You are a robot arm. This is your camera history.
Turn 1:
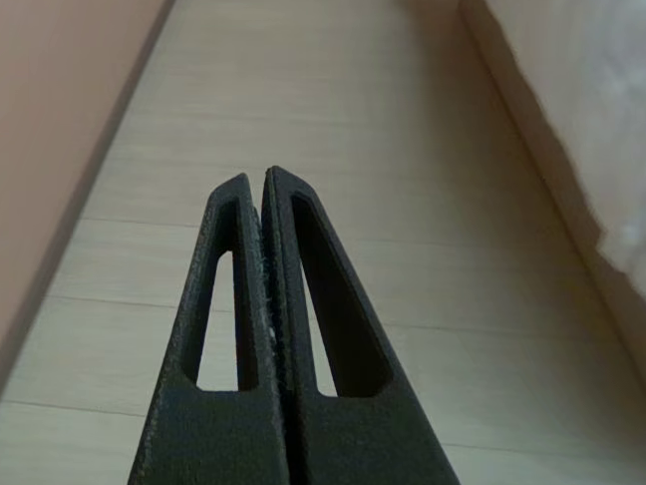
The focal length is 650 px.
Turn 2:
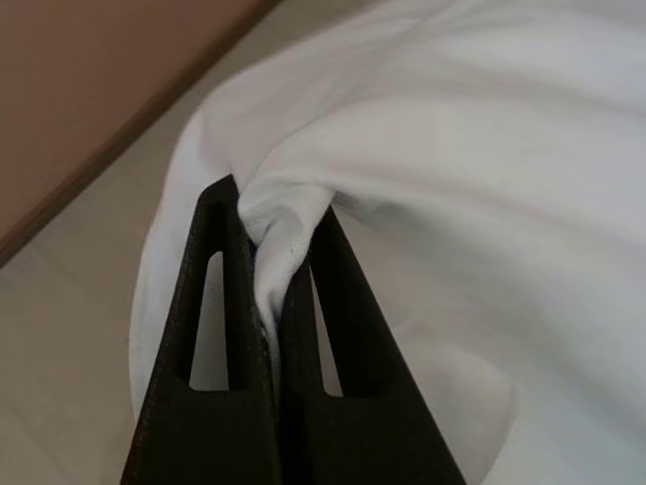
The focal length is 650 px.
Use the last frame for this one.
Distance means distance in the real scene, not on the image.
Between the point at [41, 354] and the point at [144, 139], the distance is forty centimetres.
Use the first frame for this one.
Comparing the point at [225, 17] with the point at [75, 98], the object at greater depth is the point at [225, 17].
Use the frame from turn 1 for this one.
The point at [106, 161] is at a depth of one hundred twenty-six centimetres.
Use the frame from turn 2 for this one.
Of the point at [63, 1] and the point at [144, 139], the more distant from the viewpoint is the point at [144, 139].
